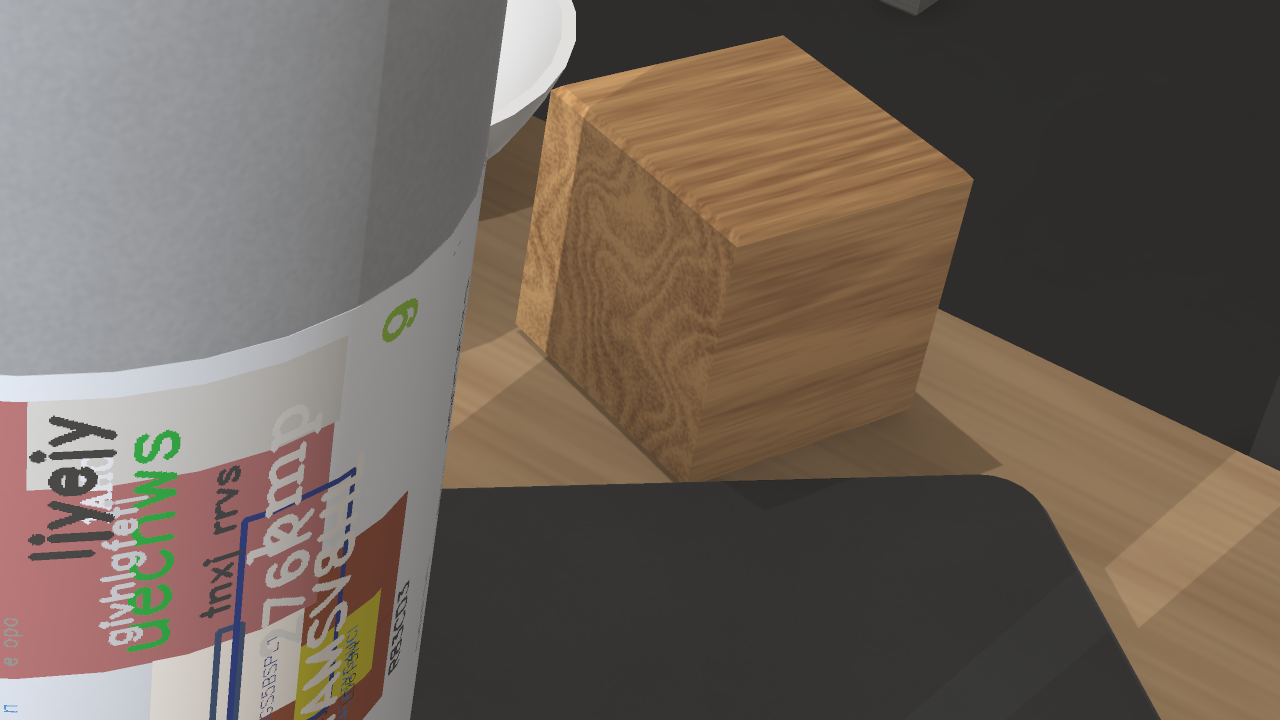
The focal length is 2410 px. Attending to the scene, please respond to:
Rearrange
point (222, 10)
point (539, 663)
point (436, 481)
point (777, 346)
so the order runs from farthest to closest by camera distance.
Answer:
1. point (777, 346)
2. point (539, 663)
3. point (436, 481)
4. point (222, 10)

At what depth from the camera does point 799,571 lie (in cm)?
42.0

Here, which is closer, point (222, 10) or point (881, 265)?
point (222, 10)

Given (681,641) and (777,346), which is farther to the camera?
(777,346)

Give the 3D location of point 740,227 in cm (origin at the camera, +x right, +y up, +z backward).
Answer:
(1.7, 2.3, -41.6)

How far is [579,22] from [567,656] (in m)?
2.178

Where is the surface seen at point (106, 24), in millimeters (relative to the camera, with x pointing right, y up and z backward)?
(-39, 25, -178)

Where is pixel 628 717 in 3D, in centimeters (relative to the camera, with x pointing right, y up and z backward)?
(-0.2, -5.7, -38.4)

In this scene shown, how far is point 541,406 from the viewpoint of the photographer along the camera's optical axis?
0.460 meters

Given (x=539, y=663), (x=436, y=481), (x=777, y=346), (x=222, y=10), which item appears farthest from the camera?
(x=777, y=346)

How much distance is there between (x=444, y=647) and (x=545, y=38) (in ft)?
0.536

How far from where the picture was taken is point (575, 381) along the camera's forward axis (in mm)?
466

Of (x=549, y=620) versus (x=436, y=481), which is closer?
(x=436, y=481)

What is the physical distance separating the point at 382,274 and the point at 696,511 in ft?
0.732

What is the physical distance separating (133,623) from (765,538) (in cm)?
22.2

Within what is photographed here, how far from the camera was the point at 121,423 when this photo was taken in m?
0.200

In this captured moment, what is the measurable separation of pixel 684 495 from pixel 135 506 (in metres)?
0.232

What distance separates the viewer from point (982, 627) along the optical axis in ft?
1.362

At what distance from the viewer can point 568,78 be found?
243.3cm

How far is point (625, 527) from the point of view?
1.385 ft

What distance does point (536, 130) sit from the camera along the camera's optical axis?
1.781ft

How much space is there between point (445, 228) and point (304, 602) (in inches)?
1.50

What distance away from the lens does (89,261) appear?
7.47 inches
